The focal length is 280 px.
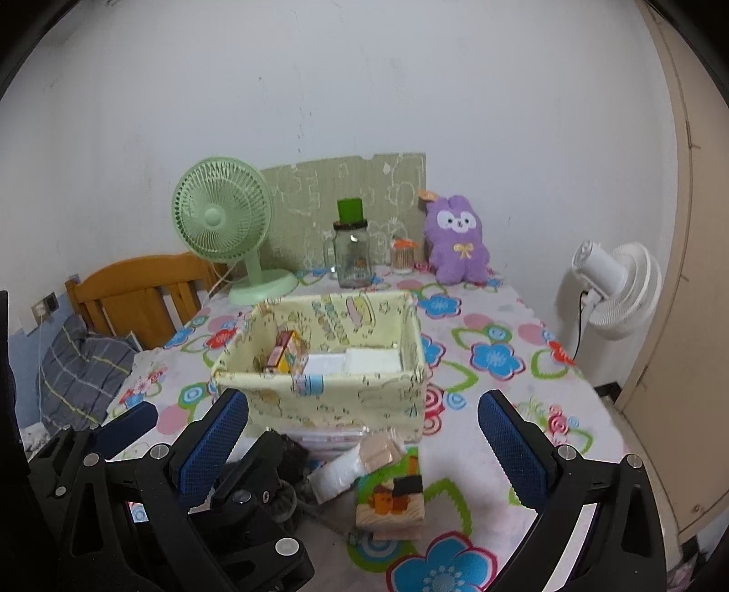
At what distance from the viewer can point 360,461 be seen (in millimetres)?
200

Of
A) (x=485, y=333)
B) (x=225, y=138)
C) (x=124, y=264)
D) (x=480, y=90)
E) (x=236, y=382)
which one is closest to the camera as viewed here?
(x=236, y=382)

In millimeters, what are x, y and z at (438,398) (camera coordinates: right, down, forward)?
(89, 101, 307)

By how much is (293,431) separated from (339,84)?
0.70 m

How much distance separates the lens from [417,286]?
1.901ft

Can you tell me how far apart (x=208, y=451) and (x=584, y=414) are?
362 millimetres

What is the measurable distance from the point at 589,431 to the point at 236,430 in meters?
0.34

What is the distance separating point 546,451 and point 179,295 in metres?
0.94

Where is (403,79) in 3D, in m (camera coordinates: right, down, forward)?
(0.097, -0.547, 0.488)

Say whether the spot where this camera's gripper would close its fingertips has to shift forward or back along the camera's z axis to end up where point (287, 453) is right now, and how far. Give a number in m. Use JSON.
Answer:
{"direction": "forward", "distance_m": 0.076}

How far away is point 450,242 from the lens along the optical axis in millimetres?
560

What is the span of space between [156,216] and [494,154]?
3.173ft

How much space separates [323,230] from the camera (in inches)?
26.98

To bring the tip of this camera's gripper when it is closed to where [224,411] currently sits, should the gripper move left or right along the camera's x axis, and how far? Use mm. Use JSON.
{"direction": "left", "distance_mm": 51}

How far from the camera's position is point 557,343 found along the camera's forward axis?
36.1cm

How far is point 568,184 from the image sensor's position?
0.57 meters

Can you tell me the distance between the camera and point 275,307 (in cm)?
35.5

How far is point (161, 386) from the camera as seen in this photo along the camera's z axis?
0.35 metres

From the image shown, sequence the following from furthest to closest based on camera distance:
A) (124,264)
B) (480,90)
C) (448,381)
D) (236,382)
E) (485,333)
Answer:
1. (124,264)
2. (480,90)
3. (485,333)
4. (448,381)
5. (236,382)

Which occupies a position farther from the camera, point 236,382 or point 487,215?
point 487,215

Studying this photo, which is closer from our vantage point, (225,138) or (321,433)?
(321,433)

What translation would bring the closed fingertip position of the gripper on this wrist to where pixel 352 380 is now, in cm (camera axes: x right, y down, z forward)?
(-0.9, 1.7, 8.5)

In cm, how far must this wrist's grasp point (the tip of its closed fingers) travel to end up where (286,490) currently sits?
12.2

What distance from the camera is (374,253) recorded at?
0.71 metres

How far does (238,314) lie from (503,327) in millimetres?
505

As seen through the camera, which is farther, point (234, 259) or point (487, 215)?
point (487, 215)

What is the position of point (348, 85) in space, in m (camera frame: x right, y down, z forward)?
(-0.032, -0.533, 0.501)
